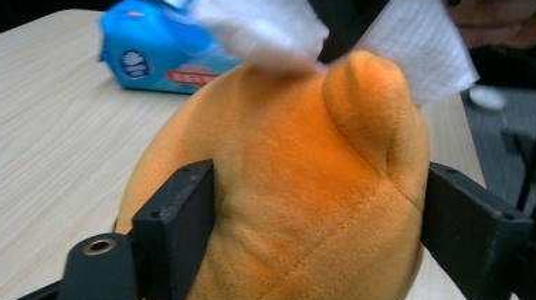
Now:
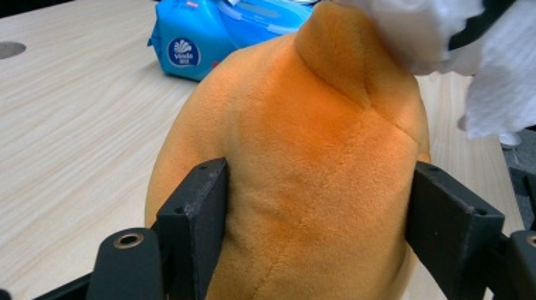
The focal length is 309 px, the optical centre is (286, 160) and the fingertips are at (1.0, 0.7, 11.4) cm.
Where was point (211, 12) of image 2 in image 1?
[157, 19]
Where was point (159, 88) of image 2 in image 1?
[117, 103]
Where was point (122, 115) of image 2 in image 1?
[80, 136]
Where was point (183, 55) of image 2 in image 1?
[136, 67]
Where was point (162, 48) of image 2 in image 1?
[114, 63]
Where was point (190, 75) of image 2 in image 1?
[146, 86]
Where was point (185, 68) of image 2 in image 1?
[140, 80]
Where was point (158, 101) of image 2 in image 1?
[116, 116]
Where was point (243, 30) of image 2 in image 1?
[193, 34]
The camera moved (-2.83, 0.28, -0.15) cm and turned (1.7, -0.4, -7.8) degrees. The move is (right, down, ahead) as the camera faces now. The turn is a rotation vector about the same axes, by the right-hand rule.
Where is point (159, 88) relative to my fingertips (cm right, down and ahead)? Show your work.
Match in image 1: (117, 103)
Lens distortion: small
Without the rotation = (117, 103) rotated by (-1.7, 0.4, 7.8) degrees = (129, 91)
Parallax in x = 129 - 159 = -30 px
Pixels from centre = 129 - 286 = -157 px
Depth = (focal length · move right - pixels from centre · move ahead) / parallax = (309 · (-2.83) - (-157) · (-0.15)) / (-30) = (-874.47 - 23.55) / (-30) = -898.02 / (-30) = 29.9 cm
Right of the camera = (x - centre x) · depth / focal length = (159 - 286) · 29.9 / 309 = -12.3 cm
Down from the camera = (y - centre y) · depth / focal length = (88 - 160) · 29.9 / 309 = -7.0 cm
Offset = (right, down, depth) - fingertips = (-12.3, -7.0, 29.9) - (1.0, 0.7, 11.4) = (-13.3, -7.7, 18.5) cm
Between the fingers? no
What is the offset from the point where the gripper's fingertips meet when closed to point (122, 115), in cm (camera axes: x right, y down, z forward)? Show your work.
Match in image 1: (80, 136)
Lens distortion: small
Without the rotation = (80, 136) rotated by (-1.7, 0.4, 7.8) degrees = (88, 118)
Parallax in x = 88 - 122 = -34 px
Pixels from centre = 88 - 286 = -198 px
Depth = (focal length · move right - pixels from centre · move ahead) / parallax = (309 · (-2.83) - (-198) · (-0.15)) / (-34) = (-874.47 - 29.7) / (-34) = -904.17 / (-34) = 26.6 cm
Right of the camera = (x - centre x) · depth / focal length = (122 - 286) · 26.6 / 309 = -14.1 cm
Down from the camera = (y - centre y) · depth / focal length = (115 - 160) · 26.6 / 309 = -3.9 cm
Offset = (right, down, depth) - fingertips = (-14.1, -3.9, 26.6) - (1.0, 0.7, 11.4) = (-15.1, -4.6, 15.2) cm
Between the fingers? no
